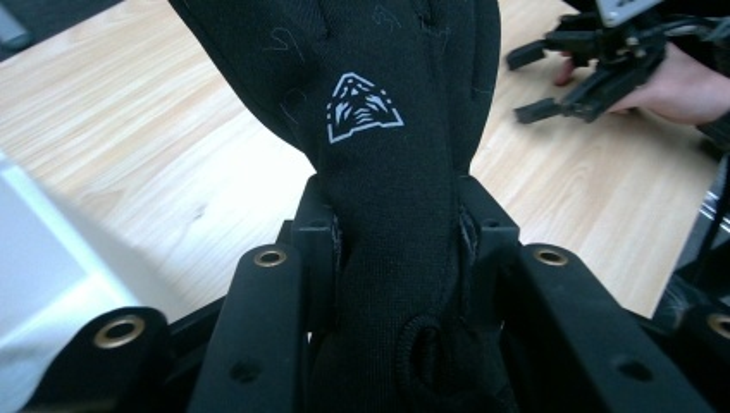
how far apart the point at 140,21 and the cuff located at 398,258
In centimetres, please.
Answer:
About 43.9 centimetres apart.
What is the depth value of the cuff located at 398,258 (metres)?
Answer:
Roughly 0.086 metres.
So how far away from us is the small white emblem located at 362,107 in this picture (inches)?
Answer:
Its depth is about 3.7 inches.
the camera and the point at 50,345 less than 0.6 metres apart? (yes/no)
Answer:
yes
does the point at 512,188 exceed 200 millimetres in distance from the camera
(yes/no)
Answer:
yes
